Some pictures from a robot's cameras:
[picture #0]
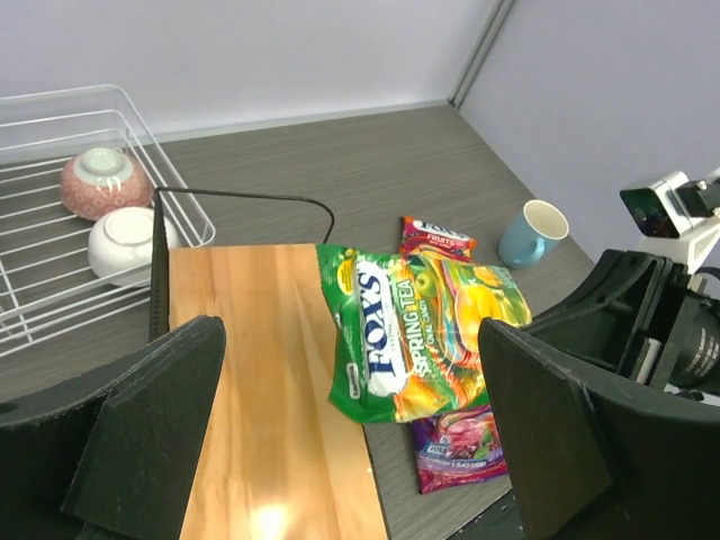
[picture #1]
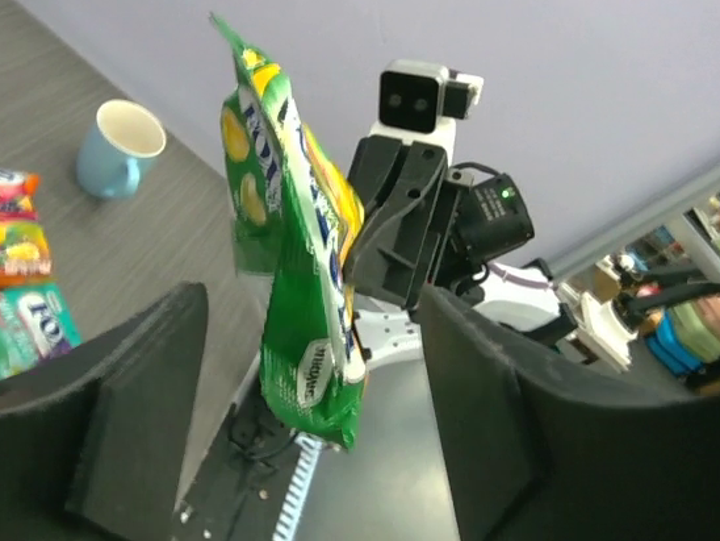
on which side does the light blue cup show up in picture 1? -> left
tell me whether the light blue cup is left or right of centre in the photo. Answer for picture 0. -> right
